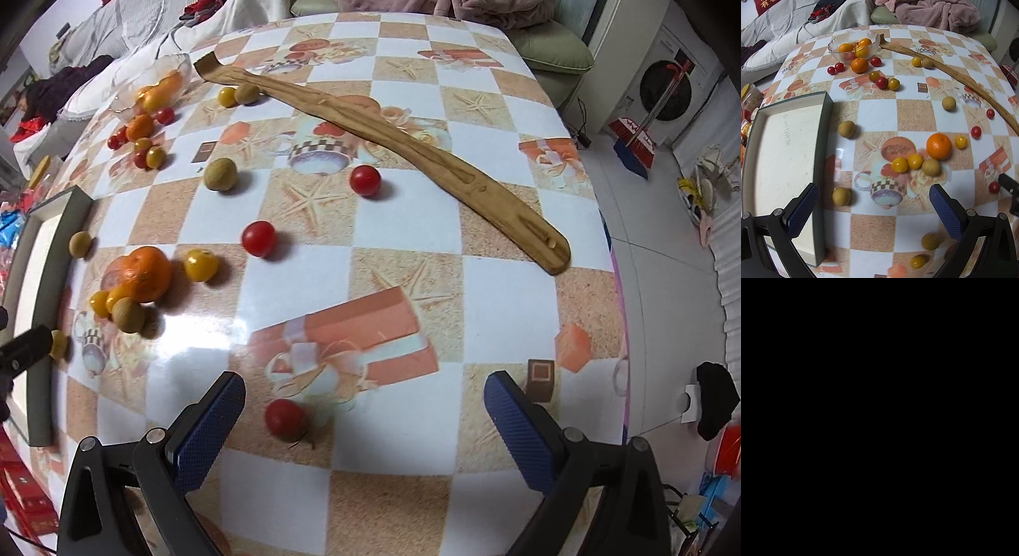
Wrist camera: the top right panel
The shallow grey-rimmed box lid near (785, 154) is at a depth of 8 inches.
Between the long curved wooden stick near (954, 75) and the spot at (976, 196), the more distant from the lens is the long curved wooden stick near (954, 75).
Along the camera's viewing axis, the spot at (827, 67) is 10 inches out.
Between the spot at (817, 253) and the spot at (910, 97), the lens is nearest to the spot at (817, 253).
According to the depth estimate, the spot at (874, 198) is 7 inches from the camera.
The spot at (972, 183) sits 7 inches from the camera.
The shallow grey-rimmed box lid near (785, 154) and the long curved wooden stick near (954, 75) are 15 inches apart.
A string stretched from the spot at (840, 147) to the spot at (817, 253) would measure 7 inches.
